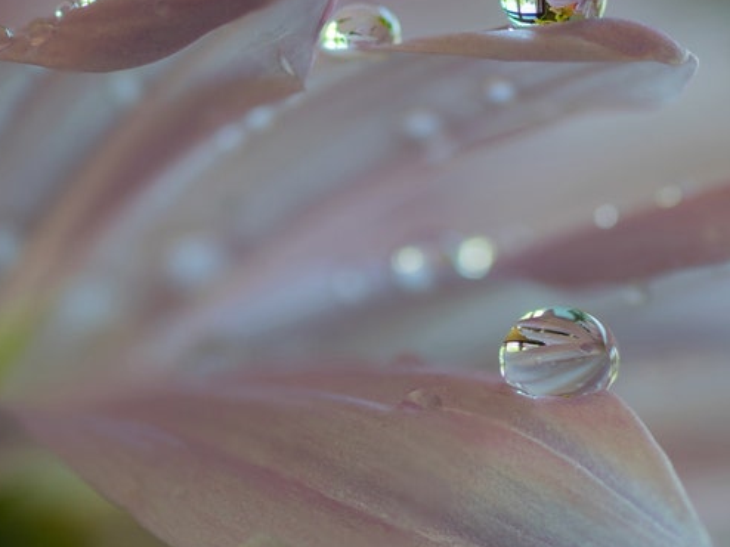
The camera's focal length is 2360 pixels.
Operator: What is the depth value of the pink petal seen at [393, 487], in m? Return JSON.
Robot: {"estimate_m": 0.05}
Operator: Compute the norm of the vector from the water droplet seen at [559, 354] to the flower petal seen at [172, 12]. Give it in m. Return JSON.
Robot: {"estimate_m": 0.01}
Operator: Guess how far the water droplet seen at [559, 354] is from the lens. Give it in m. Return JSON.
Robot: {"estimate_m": 0.05}
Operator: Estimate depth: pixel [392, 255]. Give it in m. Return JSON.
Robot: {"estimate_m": 0.07}
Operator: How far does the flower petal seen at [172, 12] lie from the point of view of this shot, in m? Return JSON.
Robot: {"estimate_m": 0.05}
